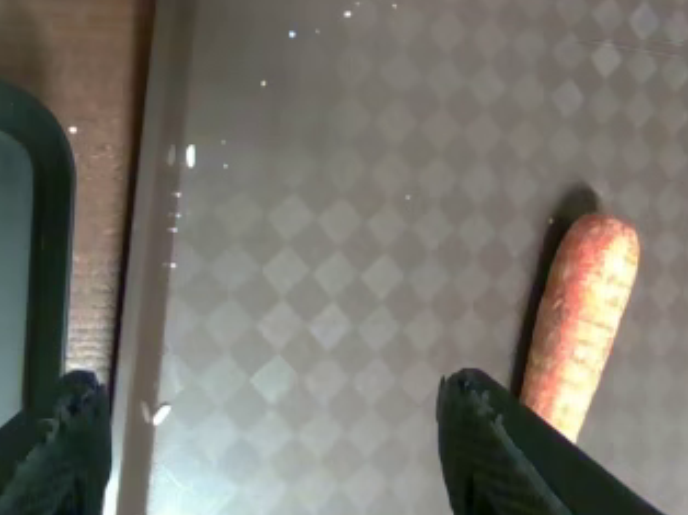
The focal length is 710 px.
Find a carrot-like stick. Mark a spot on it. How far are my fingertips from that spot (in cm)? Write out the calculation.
Where the fingertips would meet: at (261, 406), depth ≈ 9.5 cm
Carrot-like stick: at (597, 255), depth ≈ 24.4 cm
Forward = object depth - fingertip depth = 24.4 - 9.5 = 14.9 cm
Right of the fingertips ≈ 11.4 cm
Down from the fingertips ≈ 0.1 cm
Straight-line distance = √(forward² + right² + down²) = √(14.9² + 11.4² + 0.1²) = 18.8 cm
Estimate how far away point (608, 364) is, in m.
0.27
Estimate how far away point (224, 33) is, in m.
0.23
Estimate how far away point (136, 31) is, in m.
0.22
